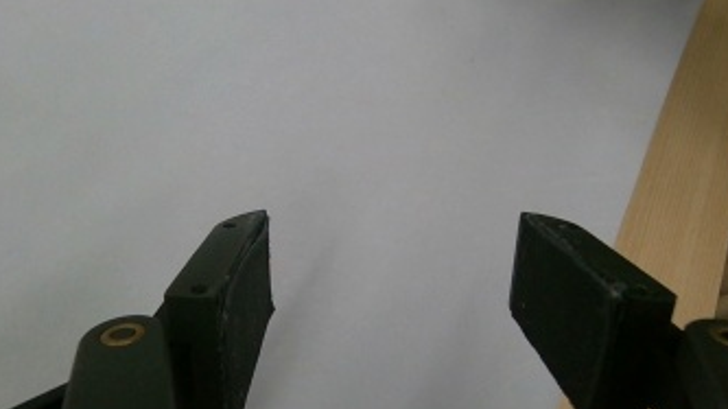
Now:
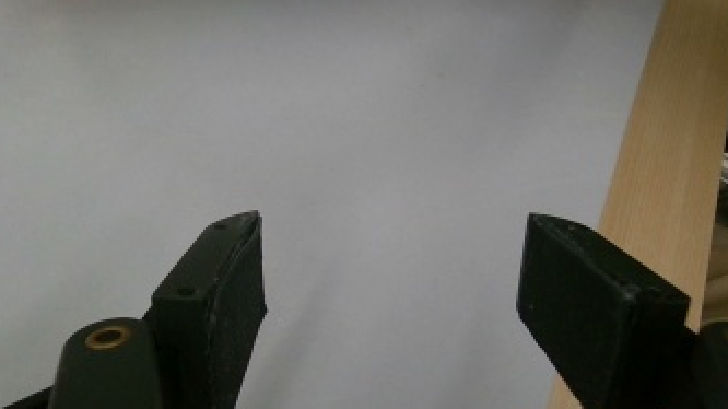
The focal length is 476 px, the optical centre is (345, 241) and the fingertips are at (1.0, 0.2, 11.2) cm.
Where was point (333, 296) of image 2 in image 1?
[335, 289]
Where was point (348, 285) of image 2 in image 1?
[352, 279]
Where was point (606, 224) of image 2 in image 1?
[625, 230]
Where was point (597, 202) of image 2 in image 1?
[618, 207]
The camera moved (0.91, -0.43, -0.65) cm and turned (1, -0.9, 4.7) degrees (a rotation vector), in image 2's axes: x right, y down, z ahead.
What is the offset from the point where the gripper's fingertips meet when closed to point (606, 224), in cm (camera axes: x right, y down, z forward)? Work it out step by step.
Same point in image 1: (625, 230)
Lens distortion: small
Corrected for the turn = (625, 230) rotated by (-1, 0.9, -4.7) degrees = (633, 215)
Disparity in x = 633 − 606 = 27 px
Pixels from centre = 633 − 345 = 288 px
Depth = (focal length × move right − pixels from centre × move ahead) ÷ disparity = (476 × 0.91 − 288 × (-0.65)) ÷ 27 = (433.16 − (-187.2)) ÷ 27 = 620.36 ÷ 27 = 23.0 cm
Right of the camera = (x − centre x) × depth ÷ focal length = (606 − 345) × 23.0 ÷ 476 = 12.6 cm
Down from the camera = (y − centre y) × depth ÷ focal length = (224 − 241) × 23.0 ÷ 476 = -0.8 cm
From the fingertips = (right, down, depth) − fingertips = (12.6, -0.8, 23.0) − (1.0, 0.2, 11.2) = (11.6, -1.0, 11.8) cm
Is that point where the fingertips would close? no
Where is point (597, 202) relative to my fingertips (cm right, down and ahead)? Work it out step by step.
Same point in image 1: (618, 207)
Lens distortion: small
Corrected for the turn = (618, 207) rotated by (-1, 0.9, -4.7) degrees = (624, 192)
Disparity in x = 624 − 597 = 27 px
Pixels from centre = 624 − 345 = 279 px
Depth = (focal length × move right − pixels from centre × move ahead) ÷ disparity = (476 × 0.91 − 279 × (-0.65)) ÷ 27 = (433.16 − (-181.35)) ÷ 27 = 614.51 ÷ 27 = 22.8 cm
Right of the camera = (x − centre x) × depth ÷ focal length = (597 − 345) × 22.8 ÷ 476 = 12.1 cm
Down from the camera = (y − centre y) × depth ÷ focal length = (202 − 241) × 22.8 ÷ 476 = -1.9 cm
From the fingertips = (right, down, depth) − fingertips = (12.1, -1.9, 22.8) − (1.0, 0.2, 11.2) = (11.1, -2.1, 11.6) cm
Is that point where the fingertips would close? no
